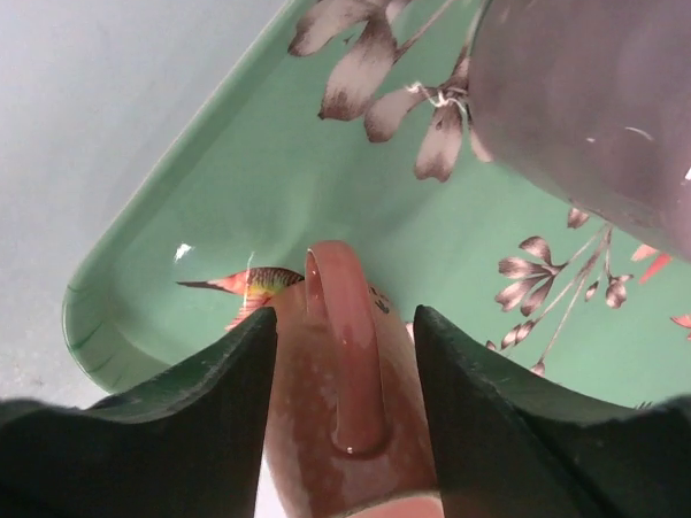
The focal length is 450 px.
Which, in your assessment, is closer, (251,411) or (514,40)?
(251,411)

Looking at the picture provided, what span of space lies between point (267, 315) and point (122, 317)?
0.07m

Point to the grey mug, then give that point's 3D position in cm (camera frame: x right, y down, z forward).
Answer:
(596, 98), at (5.9, -3.8, 10.5)

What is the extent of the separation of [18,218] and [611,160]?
0.17 m

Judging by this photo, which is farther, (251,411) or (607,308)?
(607,308)

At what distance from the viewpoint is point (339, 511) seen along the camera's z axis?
111 mm

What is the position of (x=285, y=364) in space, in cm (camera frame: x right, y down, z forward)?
(-2.0, 3.5, 14.8)

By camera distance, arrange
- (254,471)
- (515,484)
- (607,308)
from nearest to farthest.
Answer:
(515,484) < (254,471) < (607,308)

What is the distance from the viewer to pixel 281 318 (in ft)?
0.54

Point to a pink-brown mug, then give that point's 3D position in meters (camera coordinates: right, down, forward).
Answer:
(343, 419), at (-0.001, 0.042, 0.118)

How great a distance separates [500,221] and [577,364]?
12.1 cm

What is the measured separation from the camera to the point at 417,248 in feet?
0.61

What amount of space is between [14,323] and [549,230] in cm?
21.7

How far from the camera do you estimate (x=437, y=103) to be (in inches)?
6.20

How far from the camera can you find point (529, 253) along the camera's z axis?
0.20m

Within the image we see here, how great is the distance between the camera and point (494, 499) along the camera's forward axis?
2.88 inches

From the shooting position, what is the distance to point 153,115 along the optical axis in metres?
0.14

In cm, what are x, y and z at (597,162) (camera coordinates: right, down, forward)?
(6.3, -2.4, 11.1)

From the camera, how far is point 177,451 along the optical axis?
6.4cm
